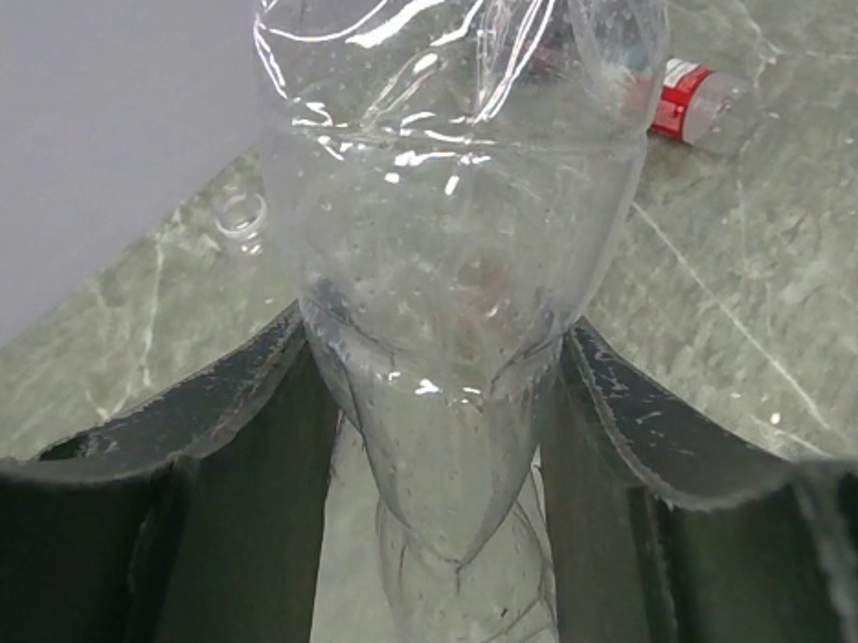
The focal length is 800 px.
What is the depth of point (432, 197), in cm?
8.6
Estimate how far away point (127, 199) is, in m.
0.760
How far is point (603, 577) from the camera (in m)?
0.073
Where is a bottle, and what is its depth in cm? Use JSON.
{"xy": [699, 116], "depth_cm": 66.5}
